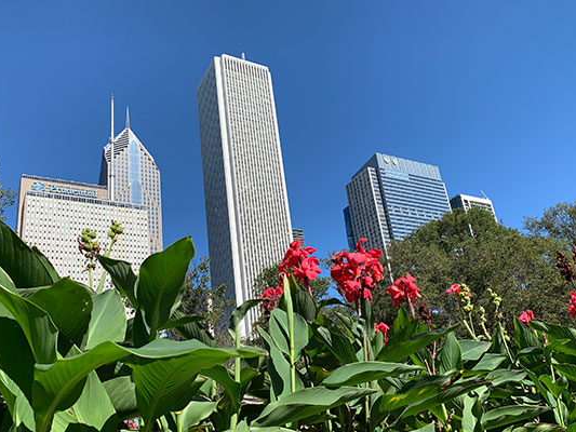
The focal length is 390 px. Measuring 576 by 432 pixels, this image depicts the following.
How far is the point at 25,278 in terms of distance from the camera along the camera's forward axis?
2.51ft

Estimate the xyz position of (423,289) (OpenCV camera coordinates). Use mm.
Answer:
(5038, 2760, 14801)

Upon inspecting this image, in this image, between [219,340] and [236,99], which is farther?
[236,99]

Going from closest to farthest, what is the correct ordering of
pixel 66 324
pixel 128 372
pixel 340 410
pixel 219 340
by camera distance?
pixel 66 324 → pixel 128 372 → pixel 340 410 → pixel 219 340

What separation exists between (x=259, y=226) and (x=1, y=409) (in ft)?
204

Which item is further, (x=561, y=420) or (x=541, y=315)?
(x=541, y=315)

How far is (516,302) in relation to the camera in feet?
43.6

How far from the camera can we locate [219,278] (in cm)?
6549

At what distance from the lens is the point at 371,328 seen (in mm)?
1345

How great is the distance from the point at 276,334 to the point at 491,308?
14.2m

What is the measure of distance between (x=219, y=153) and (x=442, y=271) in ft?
183

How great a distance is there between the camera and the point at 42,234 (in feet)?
198

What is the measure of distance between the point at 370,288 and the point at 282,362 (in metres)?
0.68

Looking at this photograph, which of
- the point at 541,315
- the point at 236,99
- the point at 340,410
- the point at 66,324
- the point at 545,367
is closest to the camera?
the point at 66,324

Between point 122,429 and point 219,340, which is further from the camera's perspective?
point 219,340

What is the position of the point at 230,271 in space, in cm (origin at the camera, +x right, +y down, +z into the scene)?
(-892, 862, 6114)

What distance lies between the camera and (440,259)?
624 inches

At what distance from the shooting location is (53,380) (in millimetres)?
543

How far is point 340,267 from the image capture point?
1661 mm

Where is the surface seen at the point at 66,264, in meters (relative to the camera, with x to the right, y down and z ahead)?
(-33.78, 7.31, 59.67)

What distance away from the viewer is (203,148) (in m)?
73.6

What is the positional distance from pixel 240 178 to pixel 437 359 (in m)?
62.8

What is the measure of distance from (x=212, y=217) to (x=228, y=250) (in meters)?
9.79
